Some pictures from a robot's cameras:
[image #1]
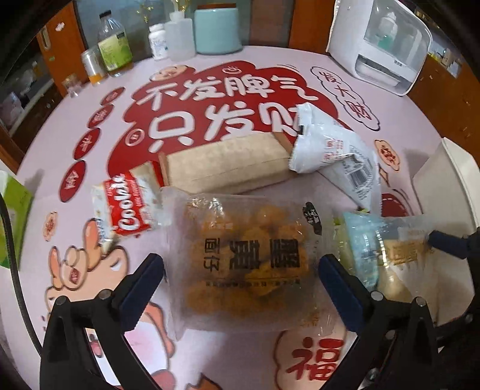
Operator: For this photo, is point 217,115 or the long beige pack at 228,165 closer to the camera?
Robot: Looking at point 217,115 and the long beige pack at 228,165, the camera sits closer to the long beige pack at 228,165.
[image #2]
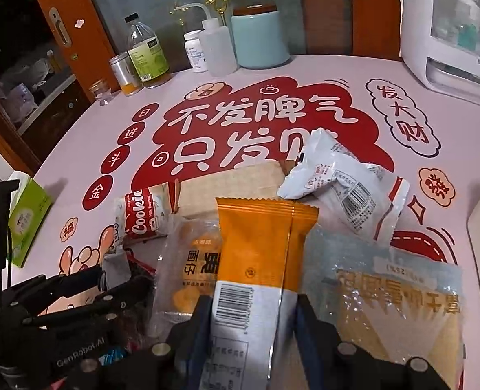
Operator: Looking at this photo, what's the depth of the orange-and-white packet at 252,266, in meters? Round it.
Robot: Along the camera's viewing axis, the orange-and-white packet at 252,266 is 0.11 meters out.
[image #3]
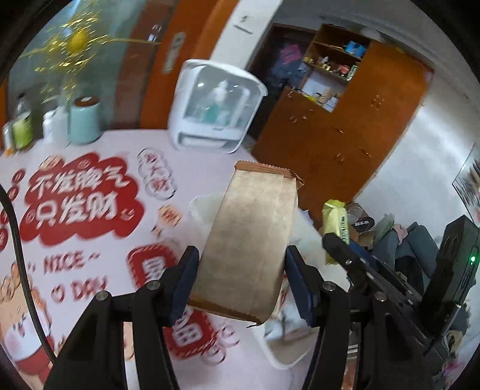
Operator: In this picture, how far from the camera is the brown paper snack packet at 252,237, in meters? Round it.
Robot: The z-distance from the camera to the brown paper snack packet at 252,237 is 0.11 meters.
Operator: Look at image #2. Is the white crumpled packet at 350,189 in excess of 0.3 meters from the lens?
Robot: no
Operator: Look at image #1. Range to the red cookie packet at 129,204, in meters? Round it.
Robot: The depth at the red cookie packet at 129,204 is 0.14 meters.
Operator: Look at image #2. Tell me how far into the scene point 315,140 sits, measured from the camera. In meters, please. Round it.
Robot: Looking through the camera, point 315,140 is about 0.24 meters away.
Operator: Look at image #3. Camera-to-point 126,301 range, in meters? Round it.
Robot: The camera's distance to point 126,301 comes out to 0.06 meters.
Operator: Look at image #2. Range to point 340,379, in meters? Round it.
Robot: The range from the camera to point 340,379 is 0.06 meters.
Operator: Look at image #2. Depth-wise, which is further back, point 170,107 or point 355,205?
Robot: When point 170,107 and point 355,205 are compared by camera distance, the farther is point 170,107.
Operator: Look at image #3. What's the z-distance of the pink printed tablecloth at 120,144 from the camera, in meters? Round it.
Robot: The z-distance from the camera to the pink printed tablecloth at 120,144 is 0.47 meters.
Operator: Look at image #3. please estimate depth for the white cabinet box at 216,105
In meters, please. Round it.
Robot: The camera's distance to the white cabinet box at 216,105 comes out to 0.53 meters.
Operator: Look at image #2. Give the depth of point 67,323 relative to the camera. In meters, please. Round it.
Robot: Point 67,323 has a depth from the camera of 0.11 meters.
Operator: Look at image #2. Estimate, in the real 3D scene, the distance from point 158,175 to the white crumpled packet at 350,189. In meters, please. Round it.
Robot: The white crumpled packet at 350,189 lies at a distance from point 158,175 of about 0.23 meters.
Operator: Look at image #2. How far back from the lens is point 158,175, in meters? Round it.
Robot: From the lens, point 158,175 is about 0.31 meters away.
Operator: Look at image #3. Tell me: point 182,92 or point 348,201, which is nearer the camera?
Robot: Of the two, point 182,92 and point 348,201, the one nearest the camera is point 182,92.
